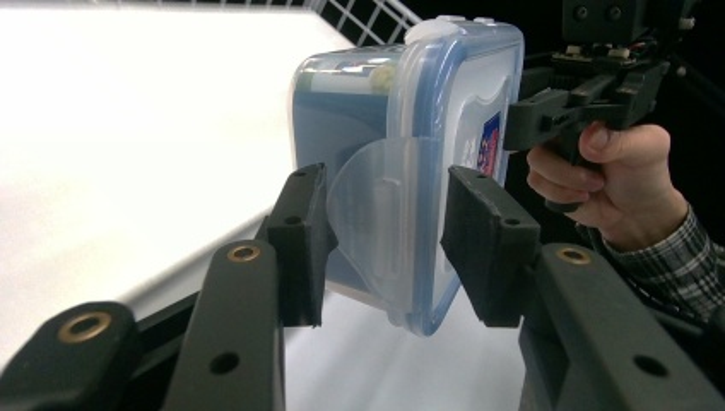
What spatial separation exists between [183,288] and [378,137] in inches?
10.45

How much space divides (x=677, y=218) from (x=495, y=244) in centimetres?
27.3

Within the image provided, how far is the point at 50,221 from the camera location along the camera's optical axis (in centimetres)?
30.2

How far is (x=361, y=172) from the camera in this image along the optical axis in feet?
0.45

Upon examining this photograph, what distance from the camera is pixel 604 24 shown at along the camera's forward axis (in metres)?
0.22

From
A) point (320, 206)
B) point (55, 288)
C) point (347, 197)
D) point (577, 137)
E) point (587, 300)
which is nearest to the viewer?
point (587, 300)

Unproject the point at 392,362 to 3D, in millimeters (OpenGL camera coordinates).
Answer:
(31, -165, -392)

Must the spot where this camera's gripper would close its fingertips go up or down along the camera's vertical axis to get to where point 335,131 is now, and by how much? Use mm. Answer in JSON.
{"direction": "up", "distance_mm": 31}

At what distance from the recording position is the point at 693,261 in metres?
0.28

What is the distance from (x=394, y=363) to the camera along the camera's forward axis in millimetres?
393

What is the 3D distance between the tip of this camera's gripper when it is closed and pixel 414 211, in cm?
1.7

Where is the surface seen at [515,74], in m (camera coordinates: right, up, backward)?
(0.077, 0.066, -0.186)

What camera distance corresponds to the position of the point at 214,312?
6.1 cm

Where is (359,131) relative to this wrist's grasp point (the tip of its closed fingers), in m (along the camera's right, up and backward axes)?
(-0.011, 0.029, -0.022)

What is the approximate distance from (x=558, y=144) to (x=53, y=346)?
0.27 m

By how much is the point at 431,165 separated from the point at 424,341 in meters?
0.36

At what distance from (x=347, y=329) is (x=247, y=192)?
0.19 meters

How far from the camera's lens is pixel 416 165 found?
0.390 feet

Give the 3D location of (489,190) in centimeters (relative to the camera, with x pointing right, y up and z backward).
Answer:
(3.3, 0.4, -9.5)

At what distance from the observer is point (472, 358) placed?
1.496 ft

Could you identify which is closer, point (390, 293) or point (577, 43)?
point (390, 293)

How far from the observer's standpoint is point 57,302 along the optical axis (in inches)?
10.41

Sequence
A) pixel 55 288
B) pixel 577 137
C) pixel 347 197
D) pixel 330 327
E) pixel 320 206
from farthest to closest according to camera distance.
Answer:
pixel 330 327, pixel 55 288, pixel 577 137, pixel 347 197, pixel 320 206

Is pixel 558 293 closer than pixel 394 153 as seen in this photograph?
Yes

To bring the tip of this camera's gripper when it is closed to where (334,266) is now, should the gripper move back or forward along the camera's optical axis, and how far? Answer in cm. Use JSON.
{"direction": "forward", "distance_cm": 4.9}

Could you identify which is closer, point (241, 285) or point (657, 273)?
point (241, 285)

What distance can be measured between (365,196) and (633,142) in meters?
0.18
